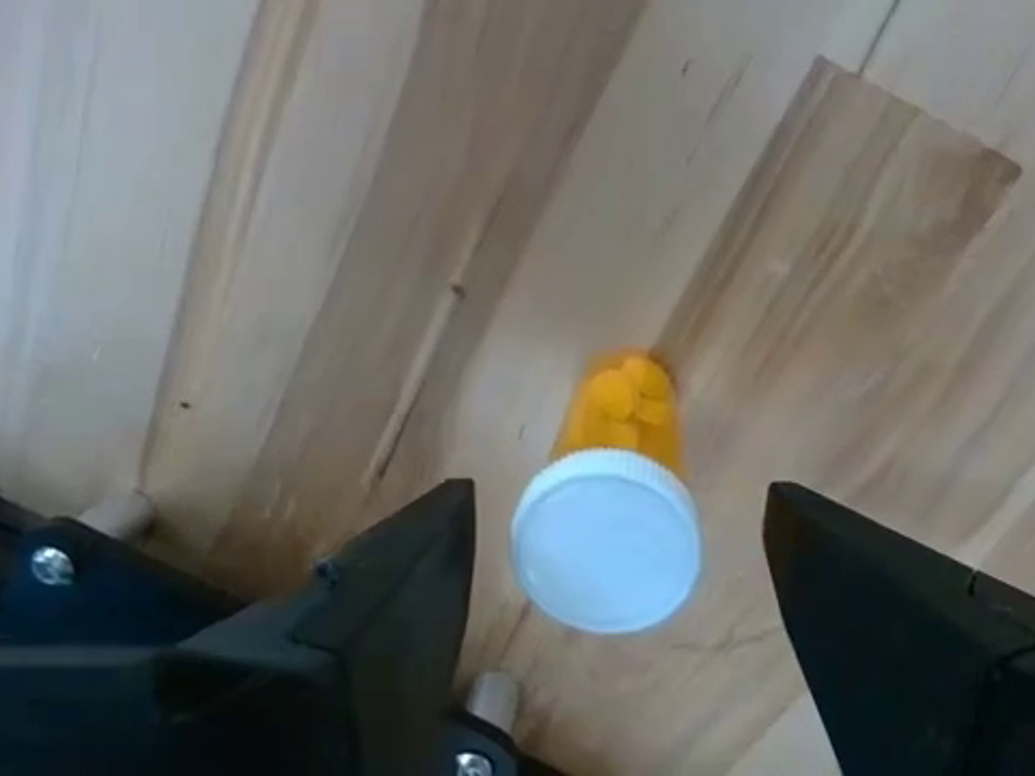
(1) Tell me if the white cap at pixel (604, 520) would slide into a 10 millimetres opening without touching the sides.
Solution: no
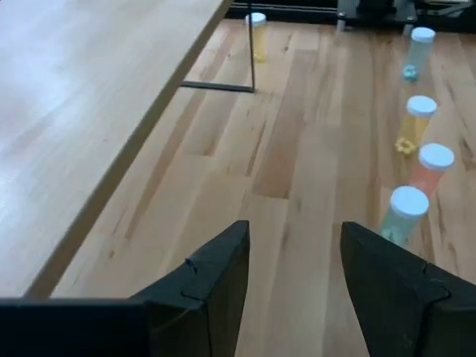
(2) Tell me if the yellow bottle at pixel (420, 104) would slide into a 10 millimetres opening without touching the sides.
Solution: no
